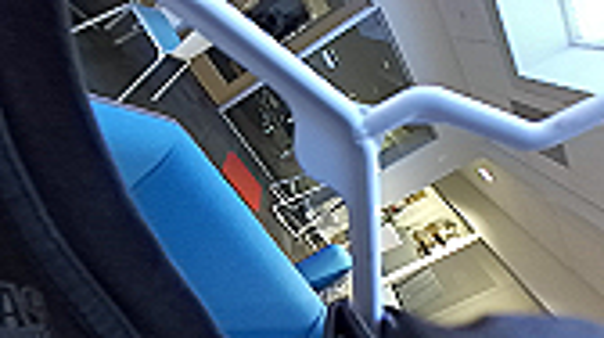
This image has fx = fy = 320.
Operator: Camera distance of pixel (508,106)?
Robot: About 328.2 centimeters.
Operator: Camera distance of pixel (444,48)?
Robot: About 380.7 centimeters.
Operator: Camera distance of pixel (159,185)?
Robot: About 87.5 centimeters.
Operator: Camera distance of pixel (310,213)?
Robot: About 403.5 centimeters.
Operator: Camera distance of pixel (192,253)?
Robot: About 95.2 centimeters.
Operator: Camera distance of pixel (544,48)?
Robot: About 291.2 centimeters.
